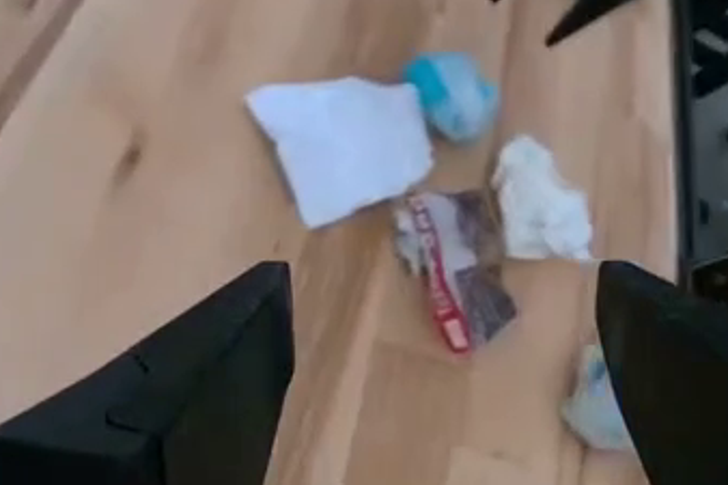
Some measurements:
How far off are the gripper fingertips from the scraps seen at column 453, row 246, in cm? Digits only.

23.5

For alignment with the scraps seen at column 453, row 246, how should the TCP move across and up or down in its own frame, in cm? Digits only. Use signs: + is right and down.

2.2, 9.7

